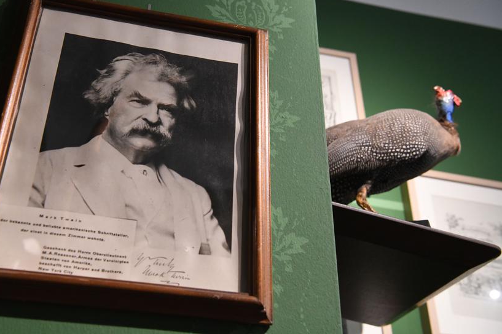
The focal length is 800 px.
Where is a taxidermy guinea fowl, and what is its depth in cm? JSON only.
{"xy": [389, 148], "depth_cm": 224.7}
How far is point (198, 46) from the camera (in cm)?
202.9
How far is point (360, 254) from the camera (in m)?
2.123
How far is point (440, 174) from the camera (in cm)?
294.9
